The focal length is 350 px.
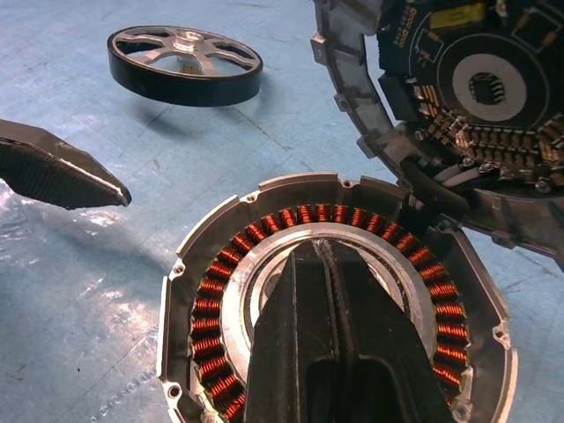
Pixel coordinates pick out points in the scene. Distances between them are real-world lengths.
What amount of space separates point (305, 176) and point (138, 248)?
0.268ft

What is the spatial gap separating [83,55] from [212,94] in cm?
13.0

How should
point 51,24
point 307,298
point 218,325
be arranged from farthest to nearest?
1. point 51,24
2. point 218,325
3. point 307,298

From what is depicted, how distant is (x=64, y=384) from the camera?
0.119m

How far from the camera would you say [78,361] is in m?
0.123

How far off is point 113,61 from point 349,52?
0.147m

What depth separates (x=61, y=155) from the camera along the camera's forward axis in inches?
4.69

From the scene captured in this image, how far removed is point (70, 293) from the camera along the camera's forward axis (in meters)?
0.139

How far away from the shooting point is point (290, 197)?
0.131 metres

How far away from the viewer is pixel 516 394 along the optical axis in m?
0.116

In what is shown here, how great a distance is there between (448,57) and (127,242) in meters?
0.140

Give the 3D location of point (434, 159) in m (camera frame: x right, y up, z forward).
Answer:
(0.048, 0.016, 0.105)

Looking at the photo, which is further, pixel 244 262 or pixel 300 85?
pixel 300 85

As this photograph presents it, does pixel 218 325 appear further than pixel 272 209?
No

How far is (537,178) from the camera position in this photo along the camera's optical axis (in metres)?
0.085

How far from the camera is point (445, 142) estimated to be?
0.100 m

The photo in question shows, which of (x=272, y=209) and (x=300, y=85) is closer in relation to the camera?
(x=272, y=209)

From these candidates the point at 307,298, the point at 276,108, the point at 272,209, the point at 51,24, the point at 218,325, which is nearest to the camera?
the point at 307,298

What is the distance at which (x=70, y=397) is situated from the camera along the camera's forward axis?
0.383 feet

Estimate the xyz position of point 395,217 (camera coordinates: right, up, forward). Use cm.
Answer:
(4.2, -0.2, 12.3)

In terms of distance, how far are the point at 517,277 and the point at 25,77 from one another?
0.306 meters

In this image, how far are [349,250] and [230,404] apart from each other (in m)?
0.053

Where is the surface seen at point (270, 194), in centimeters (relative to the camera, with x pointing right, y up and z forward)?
(-0.3, 0.6, 13.0)
